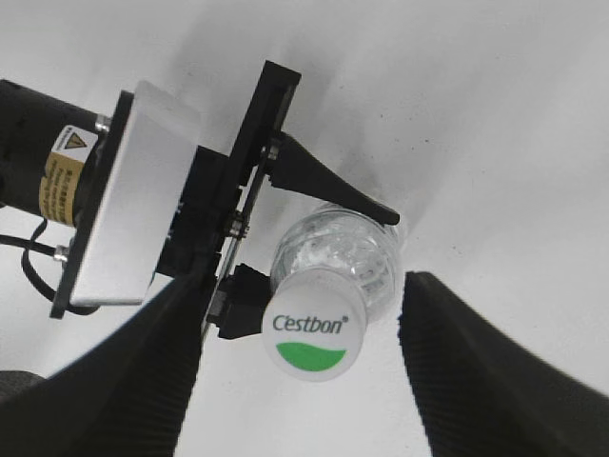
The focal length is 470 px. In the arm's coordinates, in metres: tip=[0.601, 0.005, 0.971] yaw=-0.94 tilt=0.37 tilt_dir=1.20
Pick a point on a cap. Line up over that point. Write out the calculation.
Cap: at (314, 334)
Spot straight below the gripper: (311, 293)
Error right in the image ~ 0.001 m
Error up in the image ~ -0.012 m
Image right, in the arm's axes = (cos(yaw), sin(yaw)) = (cos(-0.94), sin(-0.94)) = (0.590, -0.808)
Image up, in the arm's axes = (-sin(yaw), cos(yaw)) = (0.808, 0.590)
Move = error right * image right + error up * image up = 0.001 * (0.590, -0.808) + (-0.012) * (0.808, 0.590) = (-0.009, -0.008) m
Goal = tip + move = (0.601, 0.005) + (-0.009, -0.008) = (0.592, -0.003) m
Distance to move = sqrt((-0.009)**2 + (-0.008)**2) = 0.012 m
Already lined up (within 0.02 m)? 0.012 < 0.02, so yes
